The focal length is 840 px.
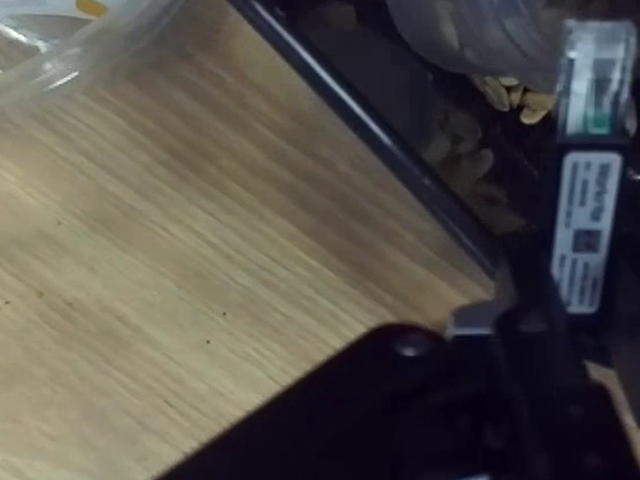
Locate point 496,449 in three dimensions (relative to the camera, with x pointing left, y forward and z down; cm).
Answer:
(-2.6, 12.4, 3.1)

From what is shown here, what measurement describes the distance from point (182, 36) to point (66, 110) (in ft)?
0.197

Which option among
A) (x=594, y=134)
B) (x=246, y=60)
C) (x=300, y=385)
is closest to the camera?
(x=300, y=385)

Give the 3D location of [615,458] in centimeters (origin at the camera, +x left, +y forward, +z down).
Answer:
(-3.2, 8.9, 2.4)

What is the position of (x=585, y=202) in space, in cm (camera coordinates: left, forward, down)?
(-4.7, 14.6, -0.7)

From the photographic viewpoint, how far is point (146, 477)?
373 mm

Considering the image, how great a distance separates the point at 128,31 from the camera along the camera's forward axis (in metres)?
0.326

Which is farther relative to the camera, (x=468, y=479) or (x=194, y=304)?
(x=194, y=304)

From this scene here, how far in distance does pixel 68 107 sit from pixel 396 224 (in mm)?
147

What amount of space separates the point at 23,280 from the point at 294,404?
30.0 cm

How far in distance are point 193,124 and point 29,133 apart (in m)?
0.073

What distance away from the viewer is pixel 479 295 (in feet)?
1.091

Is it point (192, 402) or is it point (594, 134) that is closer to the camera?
point (594, 134)

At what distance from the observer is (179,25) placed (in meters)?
0.349

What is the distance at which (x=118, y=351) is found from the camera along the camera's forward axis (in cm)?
37.4

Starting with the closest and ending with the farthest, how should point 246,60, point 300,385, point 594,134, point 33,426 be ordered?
point 300,385 → point 594,134 → point 246,60 → point 33,426

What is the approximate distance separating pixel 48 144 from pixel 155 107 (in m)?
0.050

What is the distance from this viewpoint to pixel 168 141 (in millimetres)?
357

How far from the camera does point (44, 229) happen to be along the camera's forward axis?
1.238 ft

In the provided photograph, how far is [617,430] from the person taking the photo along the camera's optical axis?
93 mm

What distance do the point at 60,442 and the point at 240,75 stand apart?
17.6 centimetres

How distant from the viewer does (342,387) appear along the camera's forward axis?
0.368 feet

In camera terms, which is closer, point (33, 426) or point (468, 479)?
point (468, 479)
